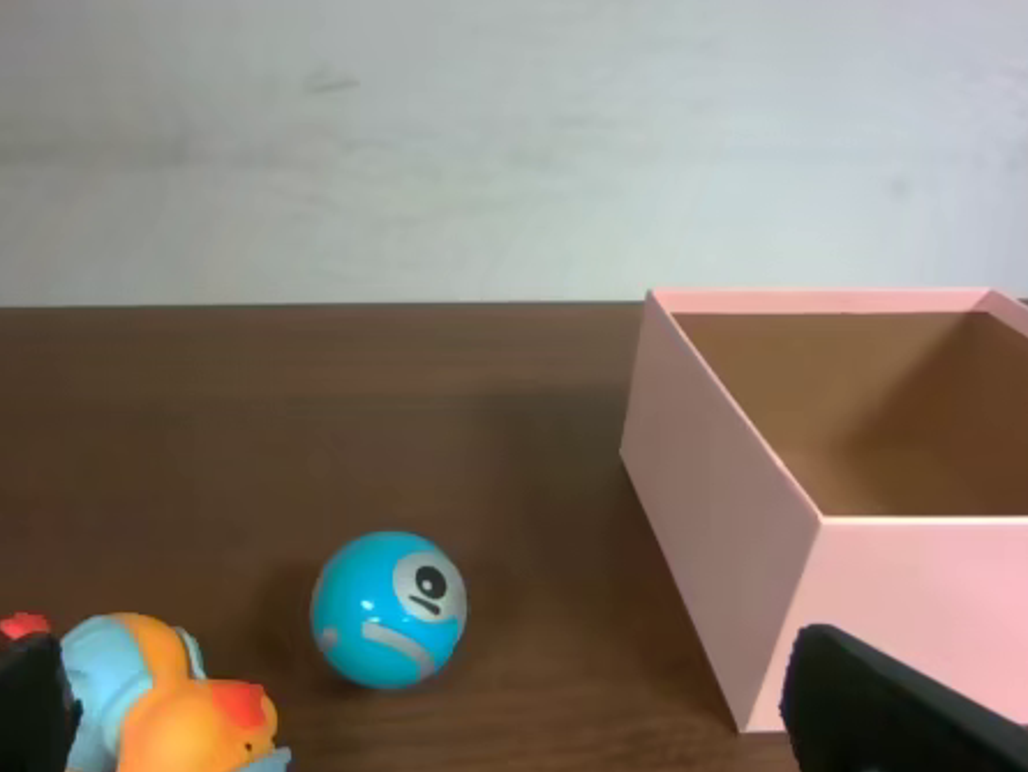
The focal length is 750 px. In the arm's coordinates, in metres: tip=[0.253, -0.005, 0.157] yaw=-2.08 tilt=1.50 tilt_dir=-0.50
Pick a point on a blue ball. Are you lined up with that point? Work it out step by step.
Blue ball: at (391, 585)
Spot straight below the gripper: below the picture
Offset right in the picture ~ -0.014 m
Offset up in the picture ~ 0.130 m
Picture right, in the arm's axes = (cos(yaw), sin(yaw)) = (cos(-2.08), sin(-2.08)) = (-0.487, -0.873)
Picture up, in the arm's axes = (-sin(yaw), cos(yaw)) = (0.873, -0.487)
Move = offset right * picture right + offset up * picture up = -0.014 * (-0.487, -0.873) + 0.130 * (0.873, -0.487) = (0.120, -0.051) m
Target = tip + move = (0.253, -0.005) + (0.120, -0.051) = (0.373, -0.056) m
Distance to move = sqrt(0.120**2 + (-0.051)**2) = 0.130 m
Lined up (within 0.02 m)? 0.130 >= 0.02, so no
